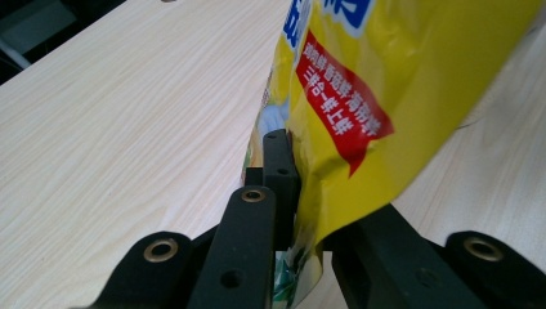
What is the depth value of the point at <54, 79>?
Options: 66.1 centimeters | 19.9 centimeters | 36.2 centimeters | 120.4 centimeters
36.2 centimeters
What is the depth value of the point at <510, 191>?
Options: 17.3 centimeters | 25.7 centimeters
17.3 centimeters
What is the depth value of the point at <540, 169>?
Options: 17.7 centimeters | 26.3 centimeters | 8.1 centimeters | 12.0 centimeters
17.7 centimeters
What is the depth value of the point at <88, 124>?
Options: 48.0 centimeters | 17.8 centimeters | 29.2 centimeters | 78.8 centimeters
29.2 centimeters
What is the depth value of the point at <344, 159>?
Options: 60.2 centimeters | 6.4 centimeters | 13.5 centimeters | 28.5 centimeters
6.4 centimeters
